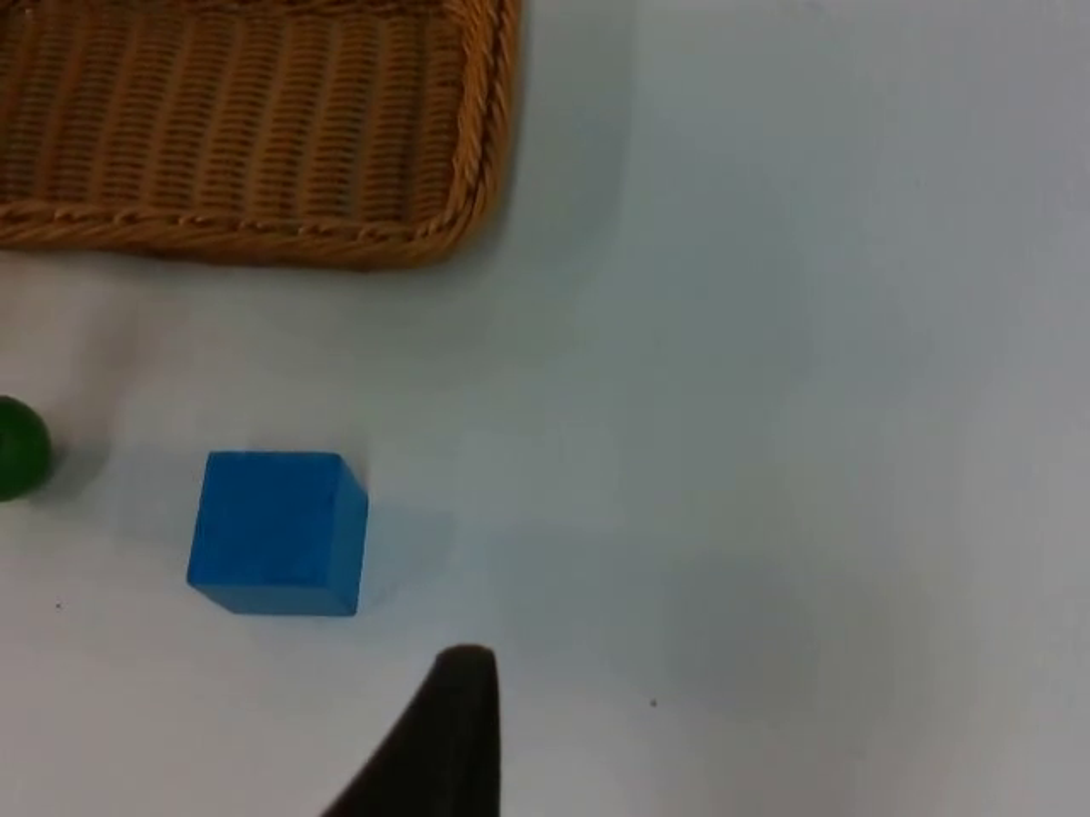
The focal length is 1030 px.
I'm about to grab the blue cube. How wide is it?
A) 65 mm
B) 22 mm
C) 38 mm
D) 13 mm

A)

Which object, the basket or the blue cube, has more distance to the camera?
A) the basket
B) the blue cube

A)

